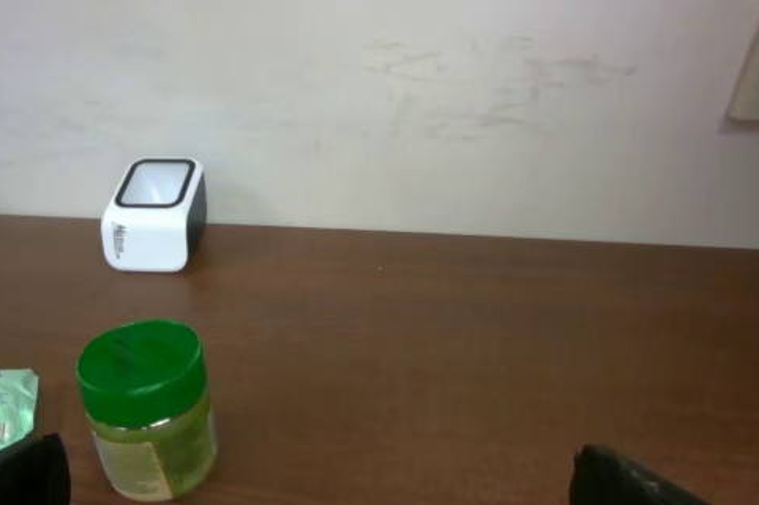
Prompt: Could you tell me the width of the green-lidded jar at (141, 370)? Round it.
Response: 6cm.

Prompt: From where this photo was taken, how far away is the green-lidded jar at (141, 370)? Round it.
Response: 26cm.

